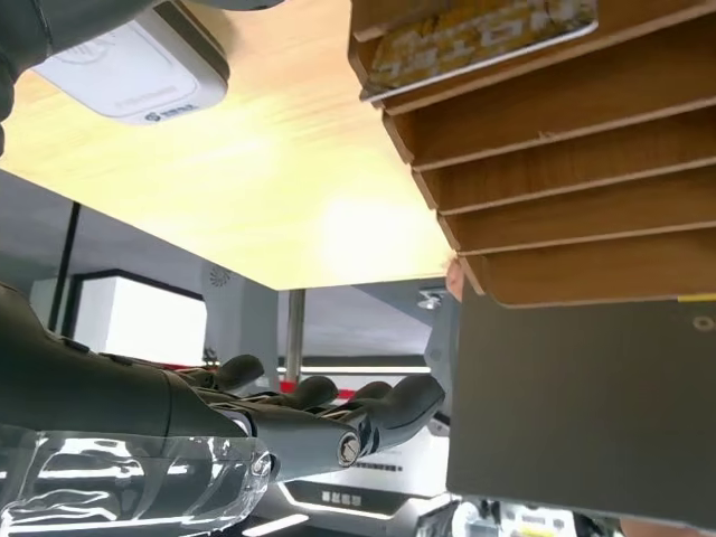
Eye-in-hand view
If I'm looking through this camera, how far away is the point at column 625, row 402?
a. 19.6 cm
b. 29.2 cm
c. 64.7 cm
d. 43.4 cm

b.

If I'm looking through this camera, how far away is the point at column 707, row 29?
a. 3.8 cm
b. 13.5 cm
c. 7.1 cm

b.

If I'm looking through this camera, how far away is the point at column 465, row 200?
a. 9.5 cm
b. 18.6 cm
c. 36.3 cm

b.

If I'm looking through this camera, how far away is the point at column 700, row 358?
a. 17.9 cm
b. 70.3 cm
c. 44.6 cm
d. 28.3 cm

d.

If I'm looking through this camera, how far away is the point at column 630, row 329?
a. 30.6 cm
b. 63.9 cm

a.

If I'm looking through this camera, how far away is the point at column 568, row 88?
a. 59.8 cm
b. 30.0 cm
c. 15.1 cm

c.

